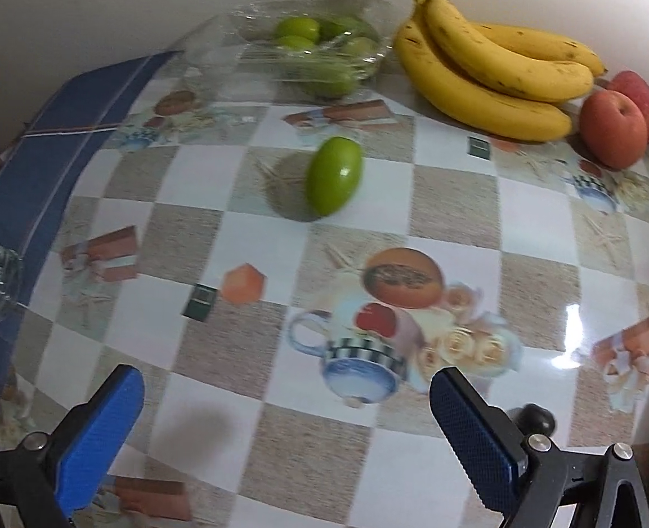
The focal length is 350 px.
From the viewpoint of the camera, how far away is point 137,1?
31.6cm

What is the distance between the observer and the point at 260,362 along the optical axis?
0.204 m

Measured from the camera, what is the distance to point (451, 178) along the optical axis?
241 millimetres

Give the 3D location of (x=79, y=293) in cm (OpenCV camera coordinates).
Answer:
(-20.4, 2.5, 23.7)

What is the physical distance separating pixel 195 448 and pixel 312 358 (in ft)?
0.311

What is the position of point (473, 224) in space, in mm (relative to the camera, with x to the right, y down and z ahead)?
(105, -27, 225)

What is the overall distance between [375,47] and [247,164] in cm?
15.2

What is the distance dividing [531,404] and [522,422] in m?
0.013

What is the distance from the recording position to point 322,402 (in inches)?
7.51

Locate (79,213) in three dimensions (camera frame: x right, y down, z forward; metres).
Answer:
(-0.235, -0.050, 0.270)

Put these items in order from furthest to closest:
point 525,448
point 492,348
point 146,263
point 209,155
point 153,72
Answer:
point 153,72
point 209,155
point 146,263
point 492,348
point 525,448

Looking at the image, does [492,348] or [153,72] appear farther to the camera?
[153,72]

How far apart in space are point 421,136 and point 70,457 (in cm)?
29.1

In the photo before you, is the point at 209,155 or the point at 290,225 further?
the point at 209,155

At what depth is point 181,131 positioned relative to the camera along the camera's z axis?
296 millimetres

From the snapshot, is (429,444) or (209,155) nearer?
(429,444)

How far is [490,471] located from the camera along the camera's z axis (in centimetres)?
6.9

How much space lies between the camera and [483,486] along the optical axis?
71 mm

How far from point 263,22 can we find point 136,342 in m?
0.355

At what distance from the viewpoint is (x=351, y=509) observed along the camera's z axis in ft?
0.529

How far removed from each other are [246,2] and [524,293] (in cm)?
41.0

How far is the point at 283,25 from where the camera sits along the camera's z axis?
0.309 metres

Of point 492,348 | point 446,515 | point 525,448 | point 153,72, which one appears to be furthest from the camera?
point 153,72
